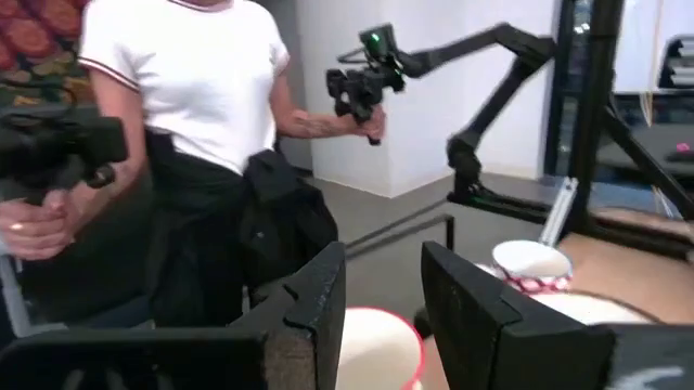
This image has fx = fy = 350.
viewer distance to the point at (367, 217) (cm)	303.2
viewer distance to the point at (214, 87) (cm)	67.8
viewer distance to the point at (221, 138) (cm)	71.8
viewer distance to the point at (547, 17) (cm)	282.0
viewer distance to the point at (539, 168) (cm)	345.8
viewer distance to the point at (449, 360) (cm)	8.3
